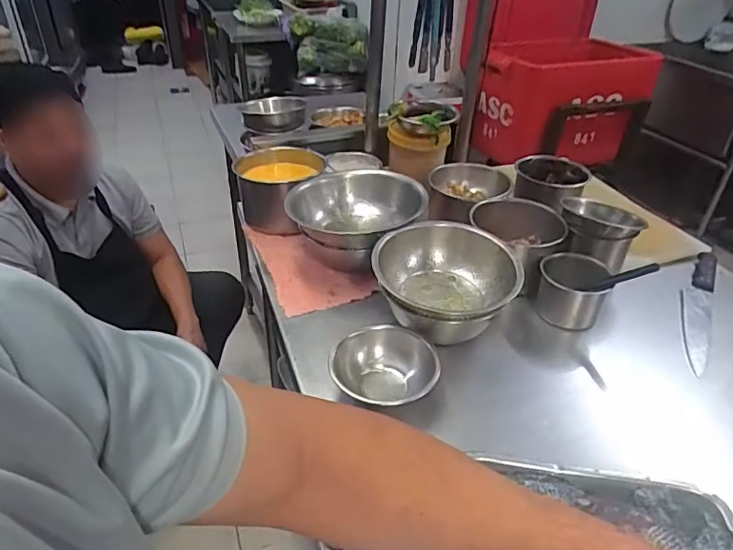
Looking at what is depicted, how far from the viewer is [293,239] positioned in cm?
105.2

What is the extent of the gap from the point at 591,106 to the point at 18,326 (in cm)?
233.0

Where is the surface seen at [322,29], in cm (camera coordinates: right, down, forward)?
(-18.5, -102.7, 222.5)

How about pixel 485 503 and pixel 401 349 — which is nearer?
pixel 485 503

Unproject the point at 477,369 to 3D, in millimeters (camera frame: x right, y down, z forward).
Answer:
(164, 140, 787)

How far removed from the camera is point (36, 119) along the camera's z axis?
1.069m

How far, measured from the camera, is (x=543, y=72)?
2.007 metres

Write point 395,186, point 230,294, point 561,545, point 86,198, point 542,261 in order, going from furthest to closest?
point 230,294 → point 86,198 → point 395,186 → point 542,261 → point 561,545

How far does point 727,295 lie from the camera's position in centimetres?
95.5

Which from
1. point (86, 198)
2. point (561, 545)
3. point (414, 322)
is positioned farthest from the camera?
point (86, 198)

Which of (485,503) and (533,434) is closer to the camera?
(485,503)

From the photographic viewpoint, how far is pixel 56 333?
0.763 ft

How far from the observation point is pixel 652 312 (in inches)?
36.56

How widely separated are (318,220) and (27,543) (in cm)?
82.8

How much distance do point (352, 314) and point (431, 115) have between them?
46.5 cm

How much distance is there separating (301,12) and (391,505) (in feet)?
7.465

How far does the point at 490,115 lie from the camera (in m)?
2.248

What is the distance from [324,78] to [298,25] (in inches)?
10.08

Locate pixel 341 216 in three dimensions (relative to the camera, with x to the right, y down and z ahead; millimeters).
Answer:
(-50, -116, 1053)

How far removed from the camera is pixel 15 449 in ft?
0.655

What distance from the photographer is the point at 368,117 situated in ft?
4.345

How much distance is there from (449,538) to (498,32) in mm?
2530

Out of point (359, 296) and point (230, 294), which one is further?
point (230, 294)
